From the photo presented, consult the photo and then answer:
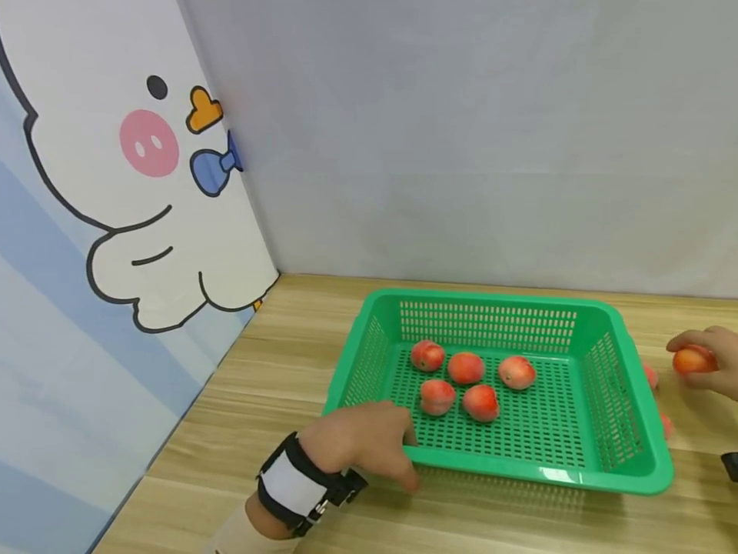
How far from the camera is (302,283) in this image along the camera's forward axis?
0.807 m

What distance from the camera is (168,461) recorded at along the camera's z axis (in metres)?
0.532

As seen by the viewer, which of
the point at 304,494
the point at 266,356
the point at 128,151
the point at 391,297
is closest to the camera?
the point at 304,494

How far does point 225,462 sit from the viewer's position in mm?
524

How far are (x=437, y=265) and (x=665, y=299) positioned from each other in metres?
0.383

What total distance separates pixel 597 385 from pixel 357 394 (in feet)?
0.997

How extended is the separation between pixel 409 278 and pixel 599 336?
1.156 ft

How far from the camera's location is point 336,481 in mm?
356

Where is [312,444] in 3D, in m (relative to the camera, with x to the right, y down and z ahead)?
(-0.050, 0.165, 0.351)

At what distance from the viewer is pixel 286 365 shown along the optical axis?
64.1 centimetres

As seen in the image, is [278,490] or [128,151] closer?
[278,490]

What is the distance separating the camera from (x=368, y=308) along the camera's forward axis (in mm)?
566

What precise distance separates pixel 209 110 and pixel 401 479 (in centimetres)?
58.7

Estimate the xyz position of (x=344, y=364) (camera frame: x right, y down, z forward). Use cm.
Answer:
(-2.9, 12.0, 48.9)

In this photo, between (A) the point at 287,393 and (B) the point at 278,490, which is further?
(A) the point at 287,393

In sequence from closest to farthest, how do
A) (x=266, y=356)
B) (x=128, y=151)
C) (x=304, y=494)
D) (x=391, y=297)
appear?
(x=304, y=494) < (x=128, y=151) < (x=391, y=297) < (x=266, y=356)

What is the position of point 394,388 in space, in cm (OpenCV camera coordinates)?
(3.8, 17.9, 56.6)

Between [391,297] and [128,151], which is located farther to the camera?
[391,297]

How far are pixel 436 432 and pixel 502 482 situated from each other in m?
0.099

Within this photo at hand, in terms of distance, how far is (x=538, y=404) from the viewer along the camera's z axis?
51.3cm

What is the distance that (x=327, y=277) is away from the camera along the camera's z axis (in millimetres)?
813

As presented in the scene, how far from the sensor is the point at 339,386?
18.29 inches

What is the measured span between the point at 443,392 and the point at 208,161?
19.46 inches
